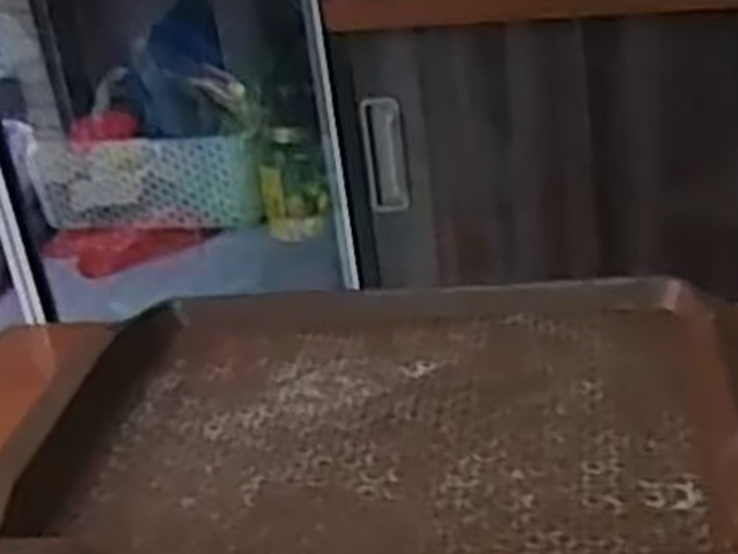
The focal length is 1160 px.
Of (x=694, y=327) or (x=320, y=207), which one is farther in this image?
(x=320, y=207)

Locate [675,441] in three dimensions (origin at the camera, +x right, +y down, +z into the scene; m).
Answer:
(0.170, 0.091, 0.624)

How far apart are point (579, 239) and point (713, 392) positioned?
83.7 centimetres

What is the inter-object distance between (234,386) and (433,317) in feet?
0.472

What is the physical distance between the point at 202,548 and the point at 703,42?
1003mm

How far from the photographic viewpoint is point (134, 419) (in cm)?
71.9

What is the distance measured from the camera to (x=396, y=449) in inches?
25.66

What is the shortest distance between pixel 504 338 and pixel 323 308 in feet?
0.469

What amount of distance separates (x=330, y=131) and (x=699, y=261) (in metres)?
0.497

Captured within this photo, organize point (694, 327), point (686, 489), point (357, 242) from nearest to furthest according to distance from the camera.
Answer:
point (686, 489) < point (694, 327) < point (357, 242)

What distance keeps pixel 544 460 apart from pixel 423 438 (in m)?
0.074

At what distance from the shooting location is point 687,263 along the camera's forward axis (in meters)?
1.461

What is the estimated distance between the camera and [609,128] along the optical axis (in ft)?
4.643

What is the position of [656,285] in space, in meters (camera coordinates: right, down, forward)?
(0.197, 0.006, 0.778)

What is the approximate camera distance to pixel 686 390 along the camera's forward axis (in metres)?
0.667

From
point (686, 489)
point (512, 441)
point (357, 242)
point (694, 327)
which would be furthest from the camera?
point (357, 242)

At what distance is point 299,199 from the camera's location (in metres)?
1.556

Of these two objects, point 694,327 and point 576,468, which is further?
point 694,327

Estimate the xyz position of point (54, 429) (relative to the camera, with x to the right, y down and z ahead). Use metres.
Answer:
(-0.179, 0.088, 0.687)

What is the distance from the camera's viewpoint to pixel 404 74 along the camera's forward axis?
1423 millimetres

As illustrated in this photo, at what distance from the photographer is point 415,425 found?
2.204 feet

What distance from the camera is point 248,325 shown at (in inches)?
32.10
